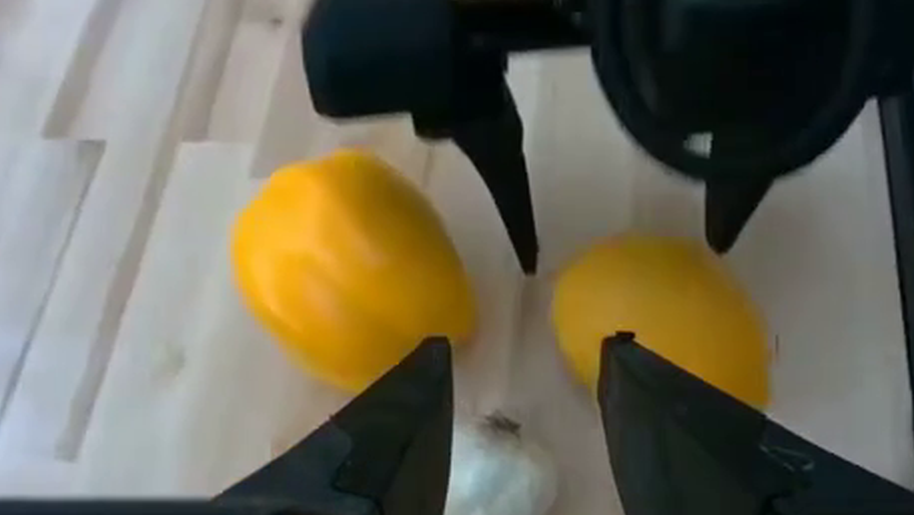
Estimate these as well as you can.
Q: Would you say the garlic is less than 2 inches from the gripper's fingertips? Reply YES or NO.
A: NO
Q: In this wrist-cam shot, is the yellow pepper at pixel (345, 257) right of the fingers? Reply YES or NO.
A: NO
Q: How far forward until the jaws are level with the yellow pepper at pixel (345, 257)? Answer in inches. Don't use digits.
A: Four inches
